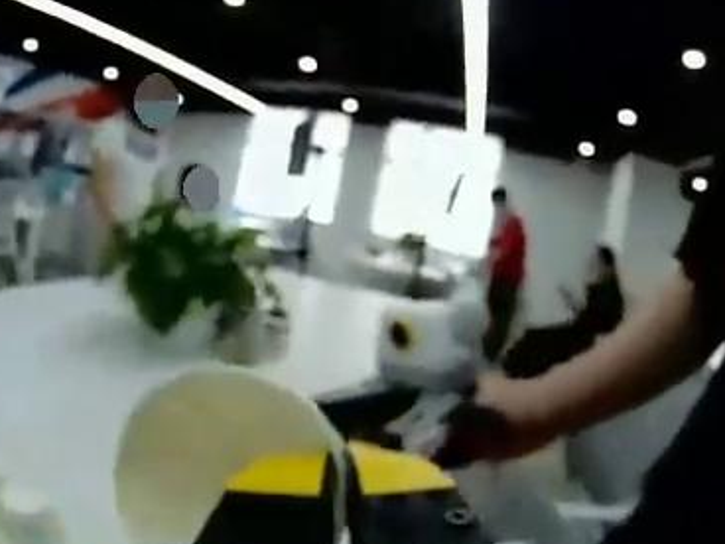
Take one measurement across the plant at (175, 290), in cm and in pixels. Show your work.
Actual size ≈ 26.2 cm
Opposite edges: (158, 332), (206, 219)
Size in pixels = √((206 − 158)² + (332 − 219)²) = 123 px
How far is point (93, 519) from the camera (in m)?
0.346
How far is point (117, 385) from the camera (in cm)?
65.8
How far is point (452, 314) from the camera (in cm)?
30.6
